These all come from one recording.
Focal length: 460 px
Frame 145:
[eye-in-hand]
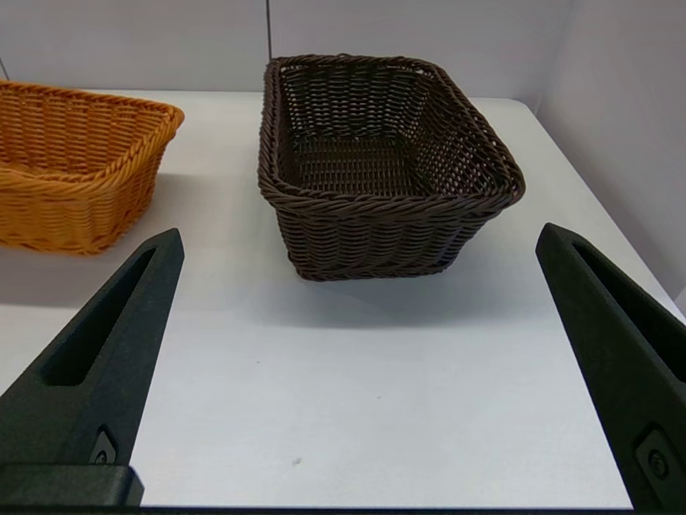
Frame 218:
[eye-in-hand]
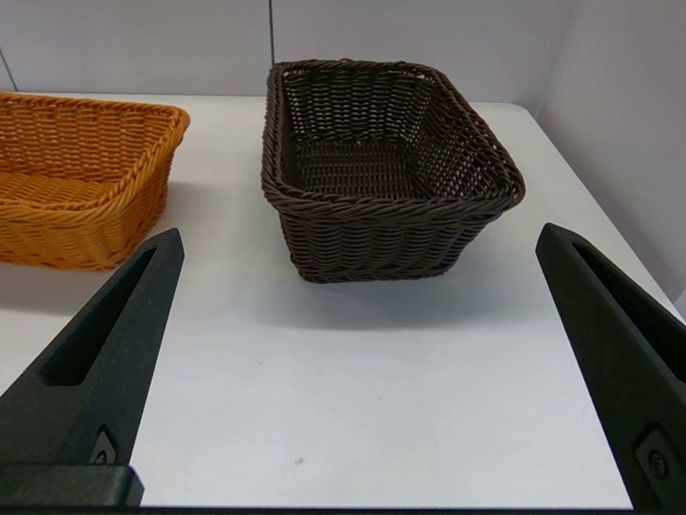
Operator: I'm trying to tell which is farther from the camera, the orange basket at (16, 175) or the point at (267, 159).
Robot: The orange basket at (16, 175)
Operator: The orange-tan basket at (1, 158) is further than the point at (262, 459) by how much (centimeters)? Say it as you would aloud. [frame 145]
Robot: Twenty-two centimetres
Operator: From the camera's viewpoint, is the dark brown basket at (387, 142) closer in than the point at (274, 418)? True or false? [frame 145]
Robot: False
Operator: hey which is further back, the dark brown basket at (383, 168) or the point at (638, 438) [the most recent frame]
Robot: The dark brown basket at (383, 168)
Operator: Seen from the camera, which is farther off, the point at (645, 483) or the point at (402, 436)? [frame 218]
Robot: The point at (402, 436)
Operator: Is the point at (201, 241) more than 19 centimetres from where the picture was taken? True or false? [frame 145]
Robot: True
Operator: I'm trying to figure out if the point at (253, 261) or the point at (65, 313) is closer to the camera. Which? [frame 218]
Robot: The point at (65, 313)
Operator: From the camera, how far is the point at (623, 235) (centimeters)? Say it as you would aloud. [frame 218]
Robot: Fifty-two centimetres
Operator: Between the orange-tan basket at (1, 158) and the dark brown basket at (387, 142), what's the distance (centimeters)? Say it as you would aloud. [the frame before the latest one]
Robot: Forty-five centimetres
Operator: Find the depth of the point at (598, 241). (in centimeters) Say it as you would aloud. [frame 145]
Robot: Forty-five centimetres
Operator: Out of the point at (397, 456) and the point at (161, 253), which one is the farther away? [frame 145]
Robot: The point at (397, 456)
